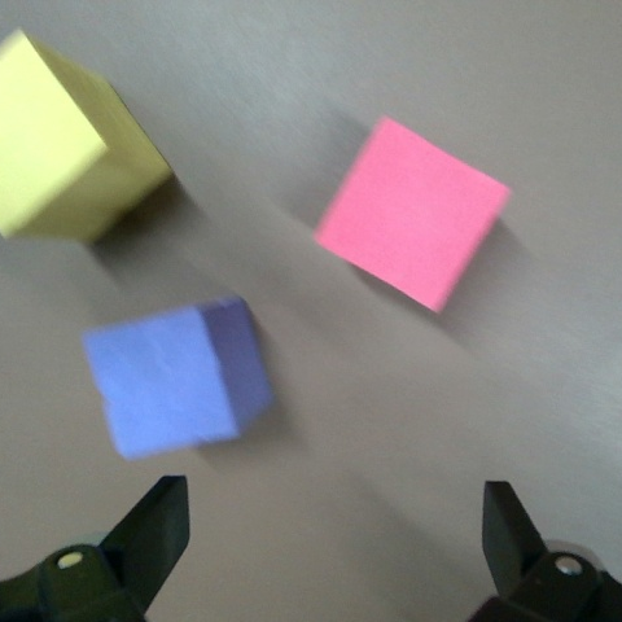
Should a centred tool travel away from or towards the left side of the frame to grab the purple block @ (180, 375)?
Towards
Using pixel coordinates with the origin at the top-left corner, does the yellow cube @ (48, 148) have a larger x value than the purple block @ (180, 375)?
No
